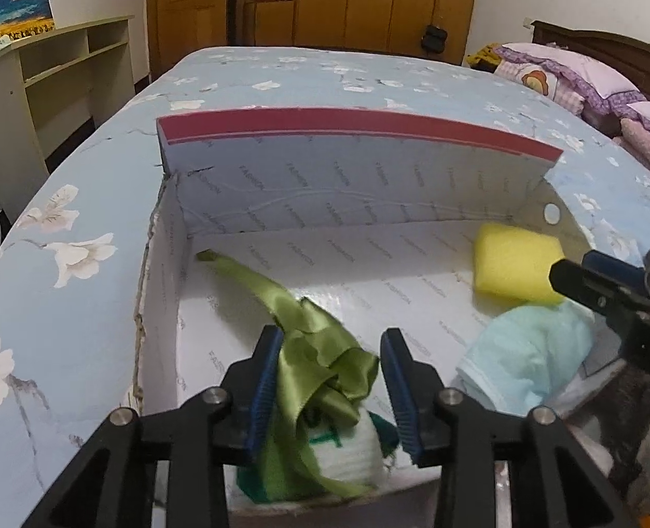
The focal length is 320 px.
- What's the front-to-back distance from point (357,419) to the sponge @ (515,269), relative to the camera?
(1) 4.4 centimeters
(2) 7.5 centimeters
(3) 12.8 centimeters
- 2
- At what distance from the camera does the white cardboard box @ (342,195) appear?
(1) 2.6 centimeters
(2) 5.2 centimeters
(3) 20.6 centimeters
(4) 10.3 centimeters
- 3
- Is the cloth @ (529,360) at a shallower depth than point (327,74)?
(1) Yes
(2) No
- 1
